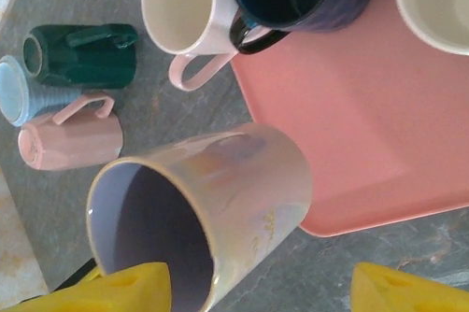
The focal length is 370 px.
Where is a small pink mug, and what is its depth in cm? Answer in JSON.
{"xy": [72, 138], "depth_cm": 46.7}
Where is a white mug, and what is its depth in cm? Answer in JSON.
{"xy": [188, 3], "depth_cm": 30.6}
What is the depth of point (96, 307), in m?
0.070
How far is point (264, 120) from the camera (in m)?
0.375
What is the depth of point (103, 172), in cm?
18.2
